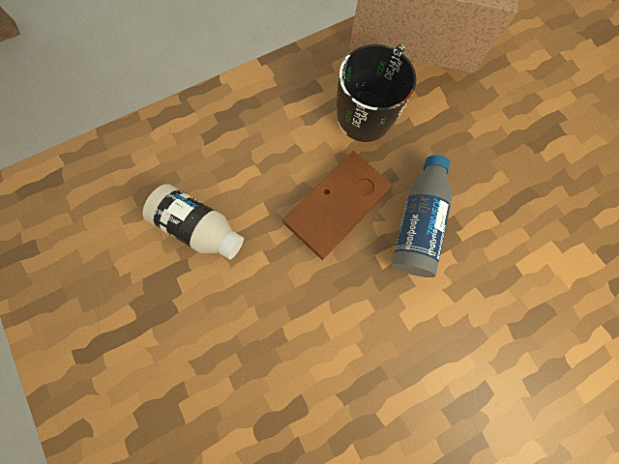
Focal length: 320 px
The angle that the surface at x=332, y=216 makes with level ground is 0 degrees.
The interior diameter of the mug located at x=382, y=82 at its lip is 8.3 cm.
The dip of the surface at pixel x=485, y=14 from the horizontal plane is 90 degrees.
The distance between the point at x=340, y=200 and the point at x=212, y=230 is 15.8 cm.
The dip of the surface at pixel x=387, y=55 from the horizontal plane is 89 degrees.
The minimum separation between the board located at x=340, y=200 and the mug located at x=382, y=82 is 2.3 cm.
